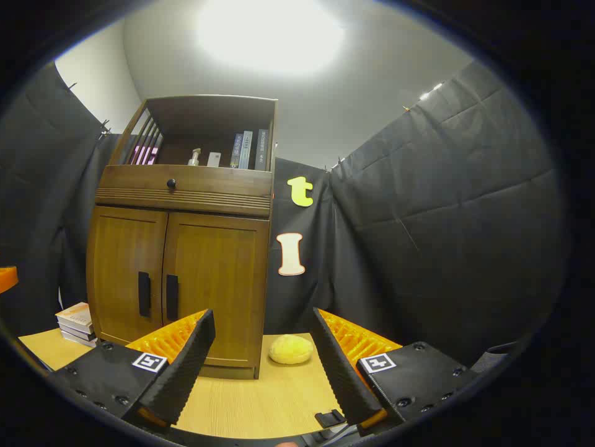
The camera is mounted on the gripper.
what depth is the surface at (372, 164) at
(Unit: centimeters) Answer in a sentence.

It's 112.3 centimeters away.

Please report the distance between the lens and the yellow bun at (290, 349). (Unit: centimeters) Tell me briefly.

Around 61.2 centimeters.

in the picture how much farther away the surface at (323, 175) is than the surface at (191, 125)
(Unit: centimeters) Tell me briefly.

By about 88.1 centimeters.

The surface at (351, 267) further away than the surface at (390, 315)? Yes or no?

yes

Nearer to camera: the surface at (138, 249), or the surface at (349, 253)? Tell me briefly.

The surface at (138, 249).

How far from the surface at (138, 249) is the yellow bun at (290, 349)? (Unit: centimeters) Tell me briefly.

Close to 65.8 centimeters.

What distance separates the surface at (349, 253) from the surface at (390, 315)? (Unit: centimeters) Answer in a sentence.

It comes to 49.7 centimeters.

